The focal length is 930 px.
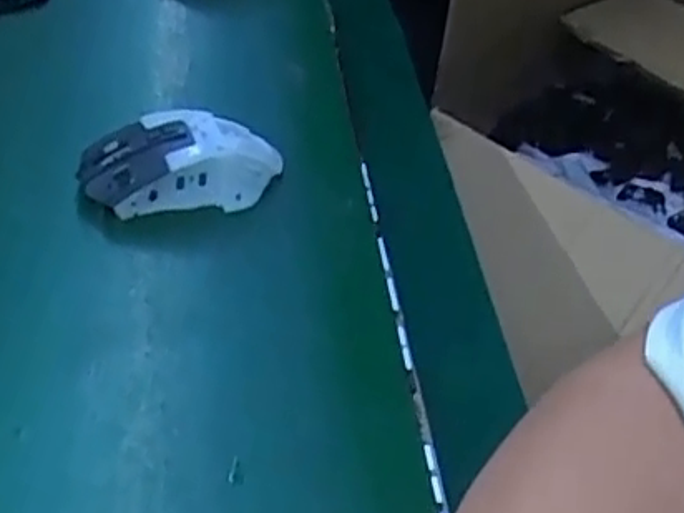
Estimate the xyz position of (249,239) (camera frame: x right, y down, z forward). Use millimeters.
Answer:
(-50, -9, 503)

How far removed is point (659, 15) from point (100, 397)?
0.744 metres

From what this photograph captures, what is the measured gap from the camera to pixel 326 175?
0.552 metres

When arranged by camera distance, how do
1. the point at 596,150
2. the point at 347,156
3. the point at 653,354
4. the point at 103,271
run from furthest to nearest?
the point at 596,150 > the point at 347,156 > the point at 103,271 > the point at 653,354

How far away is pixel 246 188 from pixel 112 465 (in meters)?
0.185

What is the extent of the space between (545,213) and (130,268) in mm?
322

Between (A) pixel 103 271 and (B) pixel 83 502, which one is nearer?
(B) pixel 83 502

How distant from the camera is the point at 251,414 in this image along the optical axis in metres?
0.419

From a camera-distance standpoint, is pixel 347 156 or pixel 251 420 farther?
pixel 347 156

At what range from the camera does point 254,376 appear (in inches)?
17.15

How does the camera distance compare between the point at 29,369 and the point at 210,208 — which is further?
the point at 210,208

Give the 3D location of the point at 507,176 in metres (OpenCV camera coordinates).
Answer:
(0.120, -0.058, 0.685)

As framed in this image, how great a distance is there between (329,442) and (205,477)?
5.8 centimetres

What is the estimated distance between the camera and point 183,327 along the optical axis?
0.449 meters

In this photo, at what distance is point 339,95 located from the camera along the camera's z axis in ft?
2.044

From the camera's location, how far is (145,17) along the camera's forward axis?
68.0 cm

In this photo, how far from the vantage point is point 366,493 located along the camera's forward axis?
40.3 cm

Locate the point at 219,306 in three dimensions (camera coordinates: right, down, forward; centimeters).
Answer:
(-6.1, 2.5, 46.4)

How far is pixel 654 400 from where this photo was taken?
0.345 meters

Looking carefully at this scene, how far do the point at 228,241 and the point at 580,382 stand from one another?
0.681 ft

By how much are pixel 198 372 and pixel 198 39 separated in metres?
0.326

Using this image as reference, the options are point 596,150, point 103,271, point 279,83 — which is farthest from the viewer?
point 596,150

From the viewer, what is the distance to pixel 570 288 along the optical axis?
65.4 cm
